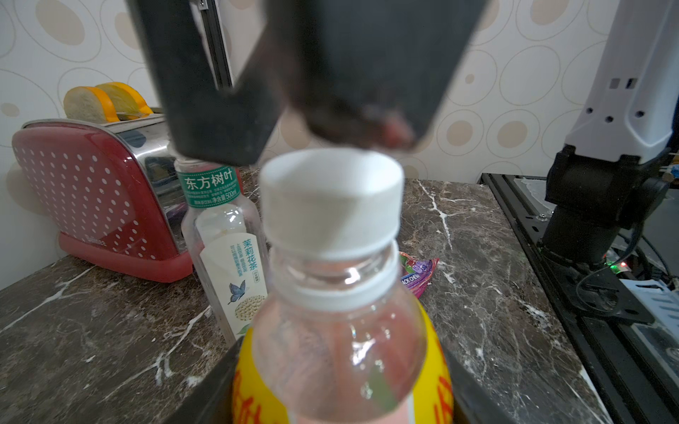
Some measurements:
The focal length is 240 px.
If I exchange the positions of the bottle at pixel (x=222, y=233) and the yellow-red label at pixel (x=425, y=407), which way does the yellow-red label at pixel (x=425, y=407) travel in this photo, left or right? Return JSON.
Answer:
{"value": "left"}
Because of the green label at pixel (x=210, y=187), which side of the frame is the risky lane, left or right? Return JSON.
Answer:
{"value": "left"}
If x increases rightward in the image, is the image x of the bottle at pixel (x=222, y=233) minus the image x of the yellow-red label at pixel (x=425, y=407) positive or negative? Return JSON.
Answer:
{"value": "negative"}
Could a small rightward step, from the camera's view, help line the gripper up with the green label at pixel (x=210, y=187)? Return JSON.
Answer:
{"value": "no"}
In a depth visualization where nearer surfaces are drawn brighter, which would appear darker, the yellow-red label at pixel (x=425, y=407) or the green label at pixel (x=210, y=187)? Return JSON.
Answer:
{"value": "the green label"}
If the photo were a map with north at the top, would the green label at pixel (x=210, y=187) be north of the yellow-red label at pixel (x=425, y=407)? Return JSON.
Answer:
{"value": "yes"}
